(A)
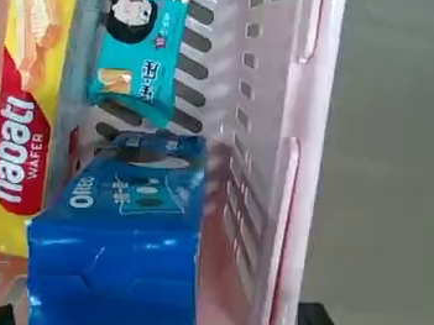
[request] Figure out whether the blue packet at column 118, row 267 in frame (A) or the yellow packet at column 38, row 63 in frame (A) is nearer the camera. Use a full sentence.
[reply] Depth-wise, of the yellow packet at column 38, row 63 in frame (A) and the blue packet at column 118, row 267 in frame (A), the nearer is the blue packet.
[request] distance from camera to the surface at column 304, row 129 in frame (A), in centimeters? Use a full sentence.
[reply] The estimated depth of the surface at column 304, row 129 in frame (A) from the camera is 17.8 cm.
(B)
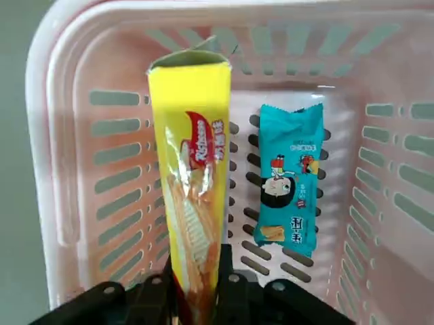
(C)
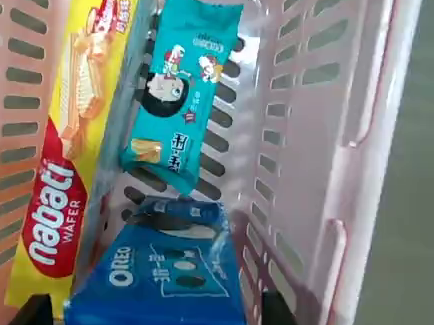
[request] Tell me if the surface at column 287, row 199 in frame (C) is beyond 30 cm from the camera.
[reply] no
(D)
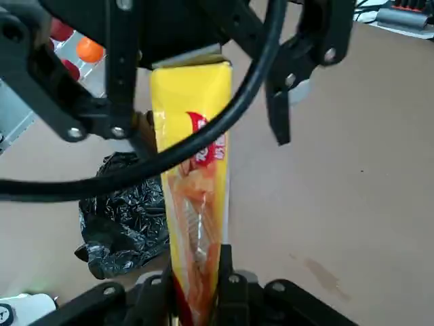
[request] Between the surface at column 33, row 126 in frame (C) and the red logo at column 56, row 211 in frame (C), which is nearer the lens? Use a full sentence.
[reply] For the red logo at column 56, row 211 in frame (C) versus the surface at column 33, row 126 in frame (C), closer to the camera is the red logo at column 56, row 211 in frame (C).
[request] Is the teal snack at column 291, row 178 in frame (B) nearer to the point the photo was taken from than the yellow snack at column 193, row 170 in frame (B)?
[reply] no
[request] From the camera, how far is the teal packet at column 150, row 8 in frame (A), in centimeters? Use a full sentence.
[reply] The teal packet at column 150, row 8 in frame (A) is at a depth of 27.0 cm.
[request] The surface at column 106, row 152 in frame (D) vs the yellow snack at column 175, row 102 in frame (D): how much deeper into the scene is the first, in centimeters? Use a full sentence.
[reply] The extra depth of the surface at column 106, row 152 in frame (D) over the yellow snack at column 175, row 102 in frame (D) is 63.9 cm.
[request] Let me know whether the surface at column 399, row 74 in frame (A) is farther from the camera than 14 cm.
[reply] yes
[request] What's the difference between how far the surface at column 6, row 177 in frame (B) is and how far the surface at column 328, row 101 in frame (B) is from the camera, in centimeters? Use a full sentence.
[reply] Measured from the camera, the surface at column 6, row 177 in frame (B) sits behind the surface at column 328, row 101 in frame (B) by 10.5 cm.
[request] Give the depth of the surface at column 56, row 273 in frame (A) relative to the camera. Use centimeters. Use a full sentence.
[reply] Judging by eye, the surface at column 56, row 273 in frame (A) is 16.1 cm from the camera.
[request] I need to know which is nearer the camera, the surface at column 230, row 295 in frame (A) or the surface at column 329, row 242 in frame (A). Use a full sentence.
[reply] Looking at the surface at column 230, row 295 in frame (A) and the surface at column 329, row 242 in frame (A), what sits nearer the lens is the surface at column 230, row 295 in frame (A).
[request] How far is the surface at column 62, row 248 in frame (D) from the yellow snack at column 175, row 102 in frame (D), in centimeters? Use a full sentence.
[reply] The yellow snack at column 175, row 102 in frame (D) lies at a distance from the surface at column 62, row 248 in frame (D) of about 70.8 cm.
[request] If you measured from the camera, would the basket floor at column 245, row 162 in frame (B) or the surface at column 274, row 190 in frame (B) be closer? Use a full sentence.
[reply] Weighing the basket floor at column 245, row 162 in frame (B) against the surface at column 274, row 190 in frame (B) for camera distance, the nearer is the surface at column 274, row 190 in frame (B).
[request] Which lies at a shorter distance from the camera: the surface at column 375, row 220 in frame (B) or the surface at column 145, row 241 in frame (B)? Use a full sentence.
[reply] The surface at column 375, row 220 in frame (B) and the surface at column 145, row 241 in frame (B) differ in depth, and the closer of them is the surface at column 375, row 220 in frame (B).
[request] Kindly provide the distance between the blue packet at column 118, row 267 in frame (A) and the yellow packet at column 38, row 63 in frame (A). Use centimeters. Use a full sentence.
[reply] The direct distance between the blue packet at column 118, row 267 in frame (A) and the yellow packet at column 38, row 63 in frame (A) works out to 11.1 cm.
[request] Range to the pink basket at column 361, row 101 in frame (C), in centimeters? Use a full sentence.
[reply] From where the picture was taken, the pink basket at column 361, row 101 in frame (C) is about 14.0 cm away.
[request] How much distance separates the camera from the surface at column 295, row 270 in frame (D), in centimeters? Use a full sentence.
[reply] The camera is separated from the surface at column 295, row 270 in frame (D) by 44.2 cm.
